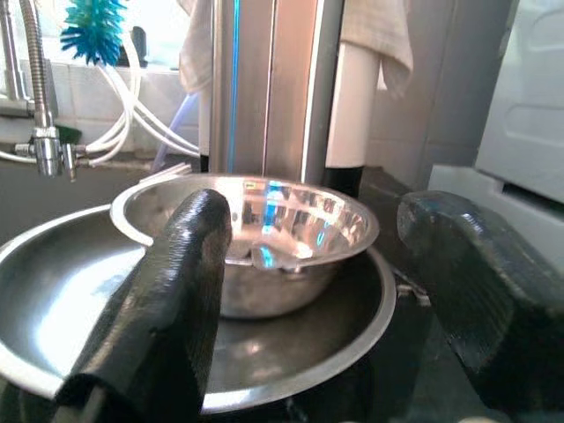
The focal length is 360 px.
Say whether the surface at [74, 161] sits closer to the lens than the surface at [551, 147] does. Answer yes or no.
No.
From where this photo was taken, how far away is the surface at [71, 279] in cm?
18.8cm.
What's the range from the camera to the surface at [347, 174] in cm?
42.5cm.
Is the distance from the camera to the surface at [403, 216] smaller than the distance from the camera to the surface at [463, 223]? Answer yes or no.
No.
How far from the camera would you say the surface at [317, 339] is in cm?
16.3cm.
